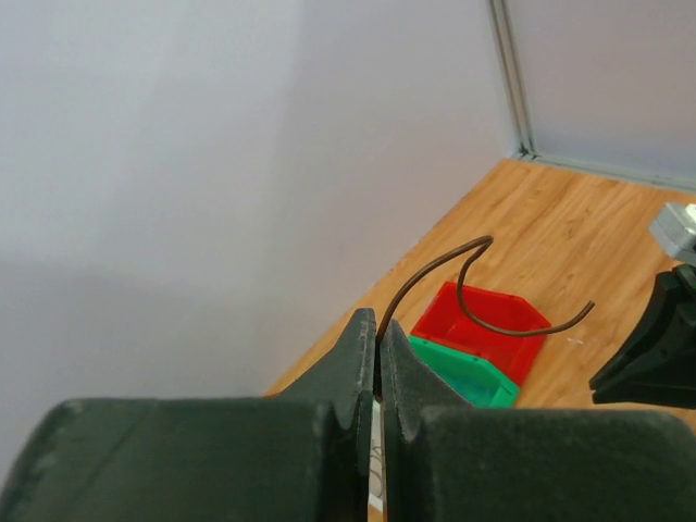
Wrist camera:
Prompt: I'd like the distance from the camera to point (x=303, y=386).
A) 8.9 centimetres B) 29.4 centimetres C) 16.2 centimetres D) 4.9 centimetres
Response: A) 8.9 centimetres

Prompt: Which is further off, point (x=657, y=461) or point (x=250, y=133)?
A) point (x=250, y=133) B) point (x=657, y=461)
Response: A) point (x=250, y=133)

Prompt: For point (x=51, y=126) and point (x=334, y=119), whose distance to the camera is larger?
A) point (x=334, y=119) B) point (x=51, y=126)
Response: A) point (x=334, y=119)

Prompt: Distance from point (x=303, y=386) to point (x=12, y=445)?
A) 371.5 centimetres B) 169.2 centimetres C) 77.0 centimetres D) 815.9 centimetres
Response: C) 77.0 centimetres

Prompt: How far away from the viewer does point (x=17, y=170) sit?
A) 106.4 centimetres B) 357.6 centimetres C) 58.1 centimetres D) 195.1 centimetres
Response: C) 58.1 centimetres

Prompt: How much distance separates the camera from point (x=12, y=445)?
A) 23.9 centimetres B) 111.9 centimetres C) 66.9 centimetres D) 40.0 centimetres
Response: C) 66.9 centimetres

